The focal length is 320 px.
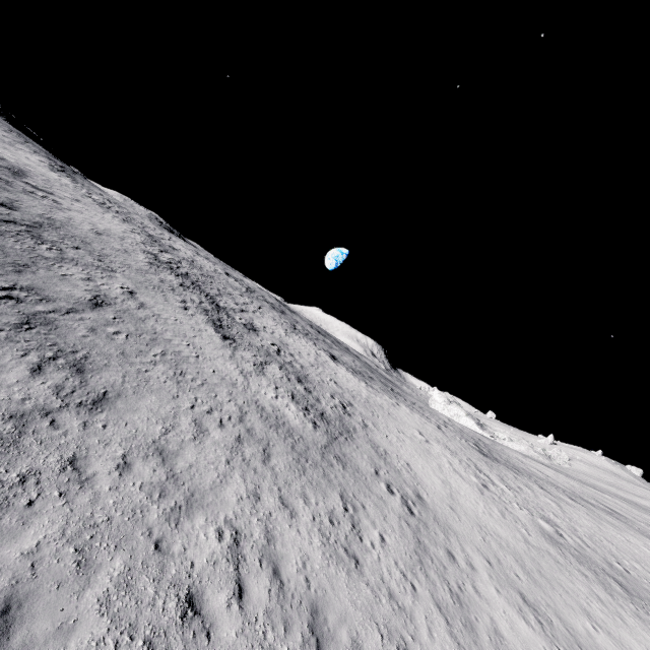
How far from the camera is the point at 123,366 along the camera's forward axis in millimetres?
12062

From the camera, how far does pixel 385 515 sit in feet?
42.1

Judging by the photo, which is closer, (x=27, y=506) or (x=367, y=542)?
(x=27, y=506)

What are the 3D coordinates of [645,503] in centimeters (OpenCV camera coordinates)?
(4985, 2773, 5056)

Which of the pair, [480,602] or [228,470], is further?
[480,602]

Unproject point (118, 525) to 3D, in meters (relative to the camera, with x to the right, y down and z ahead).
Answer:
(-4.41, 4.28, 6.93)

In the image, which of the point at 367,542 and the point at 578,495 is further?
the point at 578,495

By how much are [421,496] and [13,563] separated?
49.7ft

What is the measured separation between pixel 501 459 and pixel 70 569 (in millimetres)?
36051

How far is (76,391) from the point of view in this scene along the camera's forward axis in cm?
959

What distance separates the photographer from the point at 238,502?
935cm

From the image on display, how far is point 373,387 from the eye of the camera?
119 ft

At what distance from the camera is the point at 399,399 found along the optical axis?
126ft

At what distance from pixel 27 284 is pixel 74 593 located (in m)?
12.5

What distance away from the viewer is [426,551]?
12.0 metres

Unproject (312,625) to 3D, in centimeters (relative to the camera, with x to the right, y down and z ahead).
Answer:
(-29, 680, 736)

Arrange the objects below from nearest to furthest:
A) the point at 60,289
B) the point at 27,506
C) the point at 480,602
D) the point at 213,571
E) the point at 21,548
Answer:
the point at 21,548 < the point at 27,506 < the point at 213,571 < the point at 480,602 < the point at 60,289

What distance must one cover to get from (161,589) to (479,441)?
3957 cm

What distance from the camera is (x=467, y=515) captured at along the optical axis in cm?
1658

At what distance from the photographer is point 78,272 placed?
1719 cm

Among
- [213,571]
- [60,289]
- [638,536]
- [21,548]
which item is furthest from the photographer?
[638,536]

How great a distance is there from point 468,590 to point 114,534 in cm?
1153

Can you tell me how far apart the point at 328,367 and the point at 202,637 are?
27.0 meters
